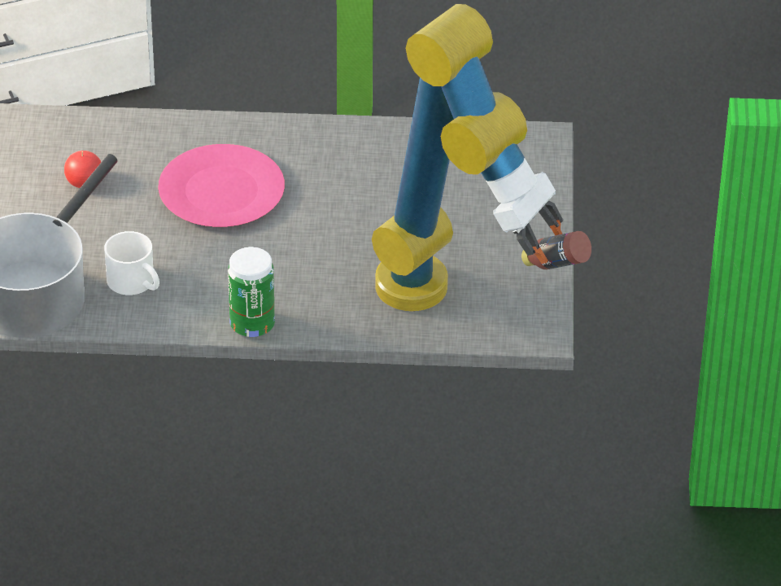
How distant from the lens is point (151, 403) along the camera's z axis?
20.878ft

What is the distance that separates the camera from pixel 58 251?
5.571 metres

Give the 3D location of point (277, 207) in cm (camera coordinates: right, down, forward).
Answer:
(-20.6, -15.4, 572.2)

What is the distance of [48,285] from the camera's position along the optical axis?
5.396m

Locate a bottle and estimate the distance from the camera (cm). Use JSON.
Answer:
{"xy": [561, 251], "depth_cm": 519.3}

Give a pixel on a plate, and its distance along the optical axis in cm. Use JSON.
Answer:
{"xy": [221, 185], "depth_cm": 576.0}

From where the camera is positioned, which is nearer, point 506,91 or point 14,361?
point 14,361

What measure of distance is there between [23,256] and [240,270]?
452 millimetres

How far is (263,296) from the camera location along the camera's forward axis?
541.0cm

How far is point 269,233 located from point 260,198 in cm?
9.1

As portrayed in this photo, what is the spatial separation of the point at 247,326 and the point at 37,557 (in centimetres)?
86.8

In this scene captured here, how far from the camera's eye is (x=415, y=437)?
6.300m

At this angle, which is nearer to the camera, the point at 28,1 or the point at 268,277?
the point at 268,277

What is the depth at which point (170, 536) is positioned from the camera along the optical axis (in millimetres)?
6097

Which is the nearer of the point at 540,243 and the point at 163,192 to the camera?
the point at 540,243

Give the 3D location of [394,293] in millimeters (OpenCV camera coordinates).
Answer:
(8, 1, 5507)

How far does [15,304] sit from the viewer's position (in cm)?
541.1

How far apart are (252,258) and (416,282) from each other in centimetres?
30.5

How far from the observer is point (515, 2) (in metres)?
7.341
